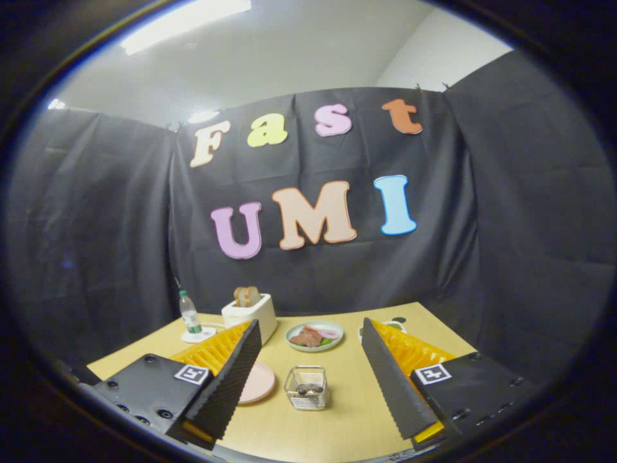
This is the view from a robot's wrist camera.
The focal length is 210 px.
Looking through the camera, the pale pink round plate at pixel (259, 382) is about 398 mm away.
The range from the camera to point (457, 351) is 379 mm.
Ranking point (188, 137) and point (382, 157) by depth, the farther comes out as point (188, 137).
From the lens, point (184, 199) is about 1110 mm away.
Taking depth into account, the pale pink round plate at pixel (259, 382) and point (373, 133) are 1301 mm apart.
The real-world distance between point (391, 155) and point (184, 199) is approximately 1208 mm.
